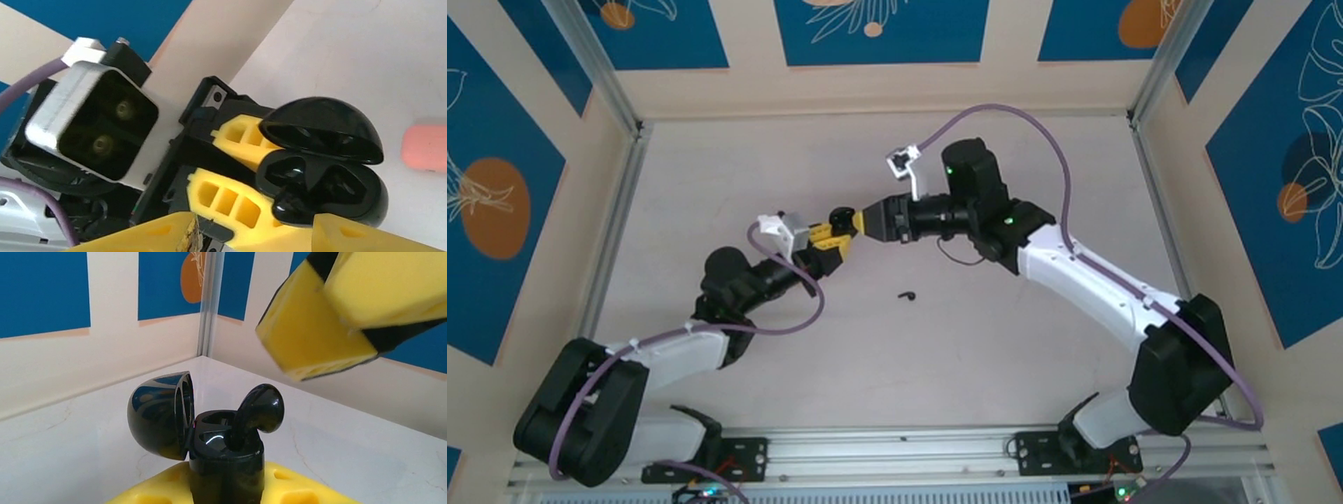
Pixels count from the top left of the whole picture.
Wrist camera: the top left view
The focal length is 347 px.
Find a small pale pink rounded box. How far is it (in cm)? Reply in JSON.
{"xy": [437, 147], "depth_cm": 31.2}
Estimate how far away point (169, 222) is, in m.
0.082
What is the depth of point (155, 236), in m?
0.075
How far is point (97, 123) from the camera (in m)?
0.140
